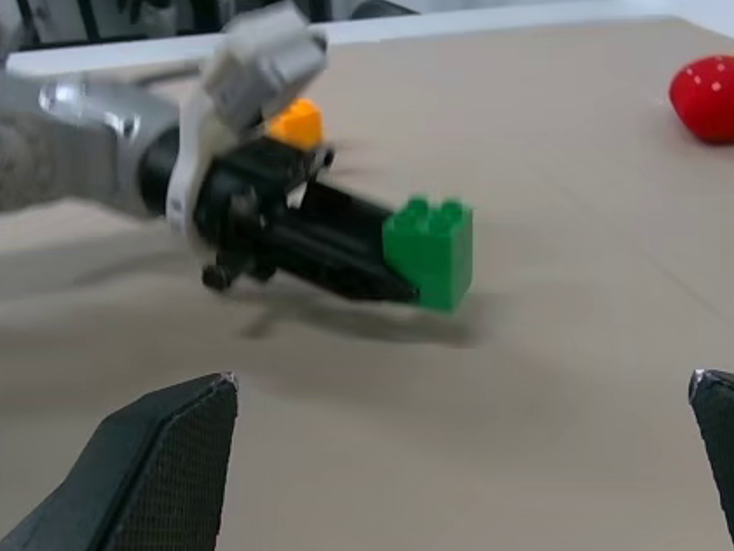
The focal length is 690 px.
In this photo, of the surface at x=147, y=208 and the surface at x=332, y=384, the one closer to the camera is the surface at x=332, y=384.
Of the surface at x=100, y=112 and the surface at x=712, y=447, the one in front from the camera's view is the surface at x=712, y=447.
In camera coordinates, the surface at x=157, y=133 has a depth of 33 centimetres.
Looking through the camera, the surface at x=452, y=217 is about 30 centimetres away.
